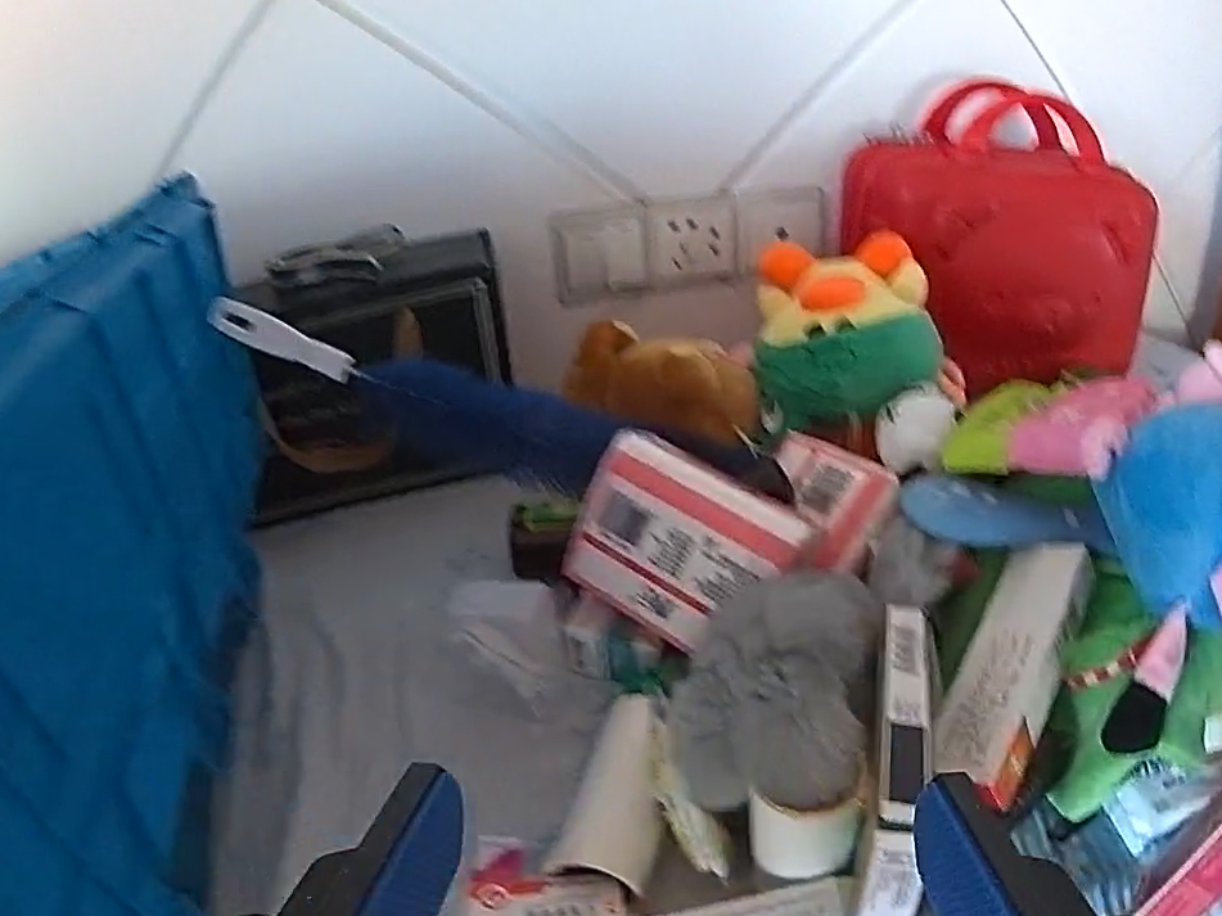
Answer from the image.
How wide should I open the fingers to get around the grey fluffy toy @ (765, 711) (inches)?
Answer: 2.8 in
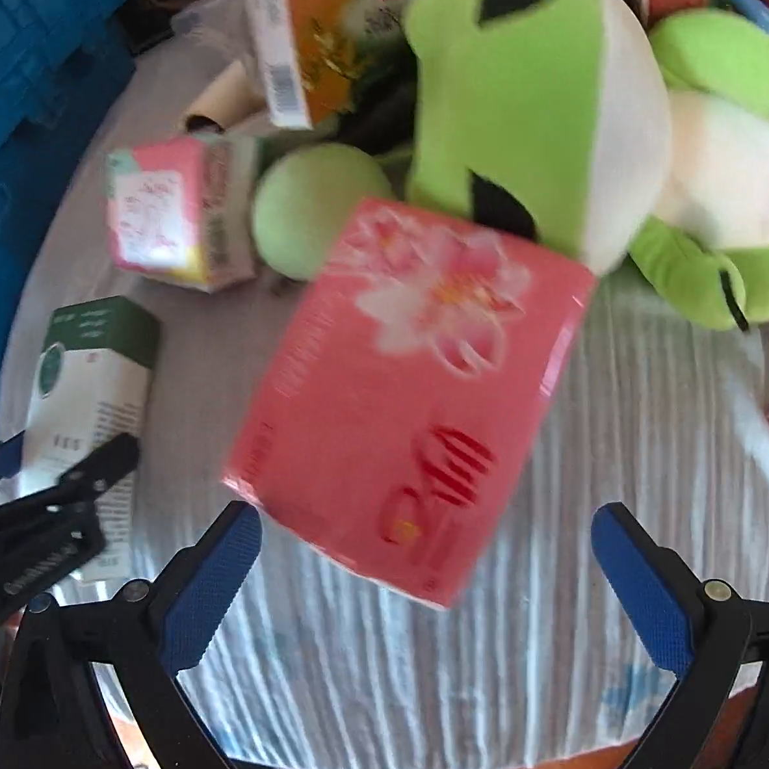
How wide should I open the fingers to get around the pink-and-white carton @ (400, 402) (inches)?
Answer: 3.2 in
